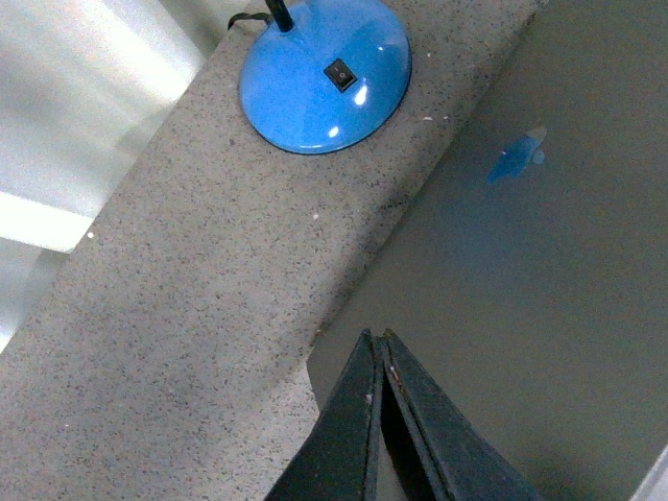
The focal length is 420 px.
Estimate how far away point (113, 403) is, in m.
0.32
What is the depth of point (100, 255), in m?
0.36
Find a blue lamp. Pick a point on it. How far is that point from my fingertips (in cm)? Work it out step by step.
Where the fingertips would meet: at (370, 344), depth ≈ 10.2 cm
Blue lamp: at (326, 73), depth ≈ 29.9 cm
Ahead = object depth - fingertip depth = 29.9 - 10.2 = 19.7 cm
Right of the fingertips ≈ -1.4 cm
Down from the fingertips ≈ -15.4 cm
Total distance = √(ahead² + right² + down²) = √(19.7² + (-1.4)² + (-15.4)²) = 25.0 cm
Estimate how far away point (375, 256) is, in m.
0.29
